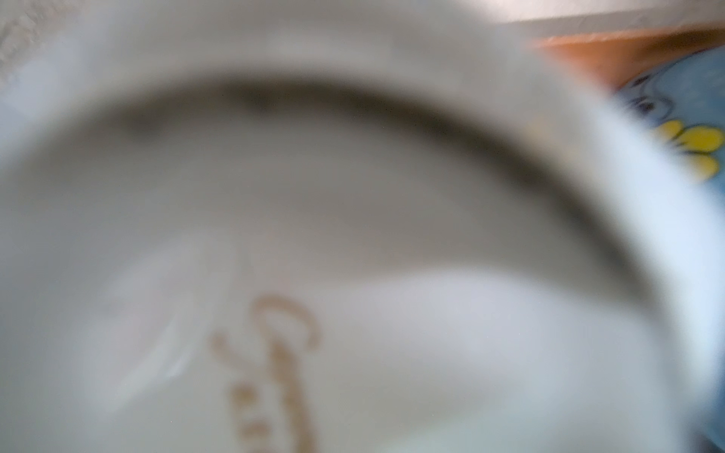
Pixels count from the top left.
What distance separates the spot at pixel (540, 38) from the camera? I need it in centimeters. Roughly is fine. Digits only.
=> 12
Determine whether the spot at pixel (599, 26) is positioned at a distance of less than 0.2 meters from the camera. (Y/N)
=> Y
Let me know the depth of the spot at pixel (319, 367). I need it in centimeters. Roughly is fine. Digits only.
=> 7
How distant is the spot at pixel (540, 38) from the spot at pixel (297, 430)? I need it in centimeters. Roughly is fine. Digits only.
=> 18
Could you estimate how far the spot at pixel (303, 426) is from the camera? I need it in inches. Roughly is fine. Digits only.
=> 3
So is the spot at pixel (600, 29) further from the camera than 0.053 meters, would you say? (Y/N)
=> Y
